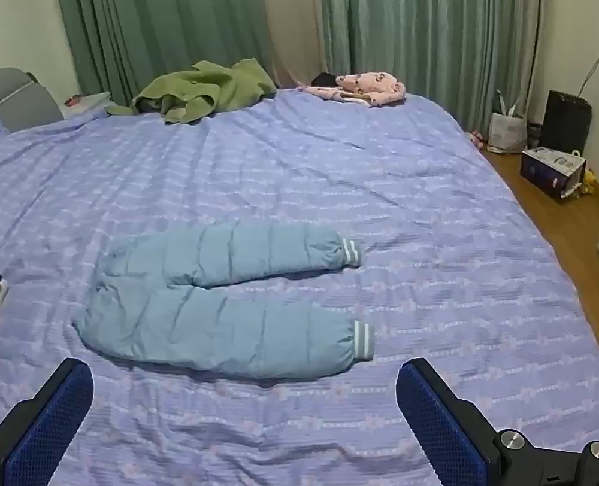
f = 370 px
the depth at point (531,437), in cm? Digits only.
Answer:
41.3
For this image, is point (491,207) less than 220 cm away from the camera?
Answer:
yes
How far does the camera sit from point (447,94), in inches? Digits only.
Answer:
88.7
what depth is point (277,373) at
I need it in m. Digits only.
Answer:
0.510
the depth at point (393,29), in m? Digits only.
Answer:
1.978
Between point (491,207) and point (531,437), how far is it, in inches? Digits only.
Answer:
24.1
